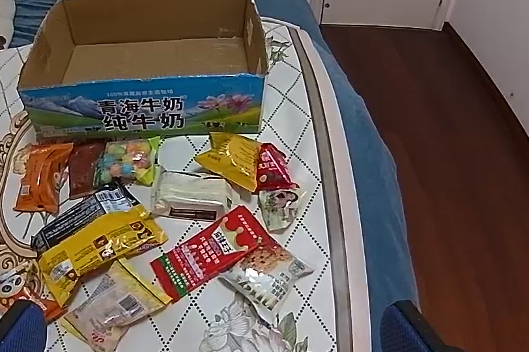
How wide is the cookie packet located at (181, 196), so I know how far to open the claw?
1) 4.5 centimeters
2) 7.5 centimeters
1
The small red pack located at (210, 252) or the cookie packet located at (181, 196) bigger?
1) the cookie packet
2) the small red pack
2
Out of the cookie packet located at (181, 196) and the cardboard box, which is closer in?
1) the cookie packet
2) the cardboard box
1
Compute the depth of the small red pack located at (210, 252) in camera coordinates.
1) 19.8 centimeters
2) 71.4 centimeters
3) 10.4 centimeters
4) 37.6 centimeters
4
